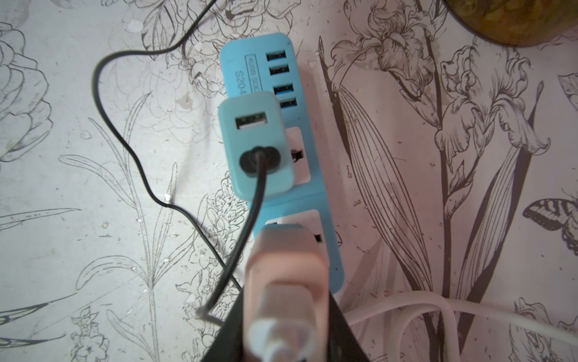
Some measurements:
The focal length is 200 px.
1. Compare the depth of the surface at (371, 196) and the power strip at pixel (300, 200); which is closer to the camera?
The power strip at pixel (300, 200) is closest.
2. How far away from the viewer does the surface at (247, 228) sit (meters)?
The surface at (247, 228) sits about 0.065m away.
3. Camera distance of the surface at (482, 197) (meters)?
It's roughly 0.162m from the lens.
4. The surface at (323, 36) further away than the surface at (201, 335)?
yep
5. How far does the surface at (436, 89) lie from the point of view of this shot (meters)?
Approximately 0.169m.
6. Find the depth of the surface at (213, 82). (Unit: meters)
It's roughly 0.160m from the lens.
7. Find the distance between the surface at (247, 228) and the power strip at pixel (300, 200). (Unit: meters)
Looks like 0.063m.
